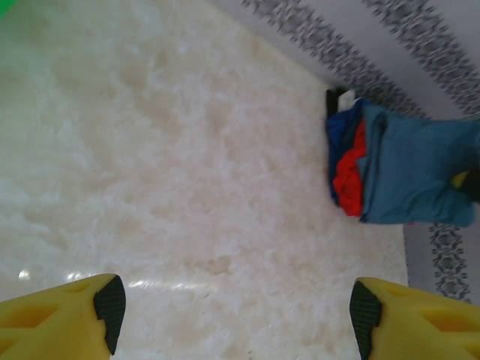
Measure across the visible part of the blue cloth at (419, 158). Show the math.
True size ≈ 20.3 cm
Edges: (414, 221), (423, 119)
Apparent size = √((423 - 414)² + (221 - 119)²) = 102 px
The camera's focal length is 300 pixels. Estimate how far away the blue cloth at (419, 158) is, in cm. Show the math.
Distance = focal length × true size / apparent size = 300 × 20.3 / 102 = 59.7 cm
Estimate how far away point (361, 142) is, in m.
0.557
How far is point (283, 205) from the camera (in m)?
0.512
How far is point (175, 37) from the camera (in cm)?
43.6
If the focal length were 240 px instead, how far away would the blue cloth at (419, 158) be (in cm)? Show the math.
Distance = focal length × true size / apparent size = 240 × 20.3 / 102 = 47.8 cm
